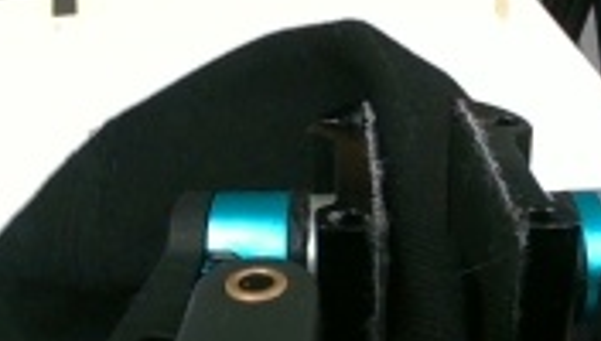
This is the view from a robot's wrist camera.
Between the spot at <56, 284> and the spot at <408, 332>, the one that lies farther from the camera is the spot at <56, 284>.
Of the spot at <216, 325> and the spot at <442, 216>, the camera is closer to the spot at <216, 325>.
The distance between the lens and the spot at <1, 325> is 6.1 inches.
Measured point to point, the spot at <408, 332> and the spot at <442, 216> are 0.8 inches apart.
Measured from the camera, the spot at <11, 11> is 25.3 inches away.
